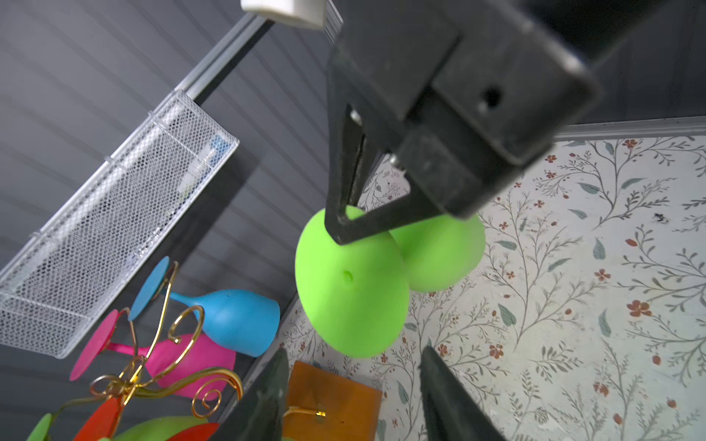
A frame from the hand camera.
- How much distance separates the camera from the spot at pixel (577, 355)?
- It's 29.6 cm away.
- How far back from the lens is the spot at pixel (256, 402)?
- Depth: 6.8 cm.
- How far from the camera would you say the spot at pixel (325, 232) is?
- 13.3 cm or so.
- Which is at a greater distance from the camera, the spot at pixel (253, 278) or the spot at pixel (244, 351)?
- It would be the spot at pixel (253, 278).
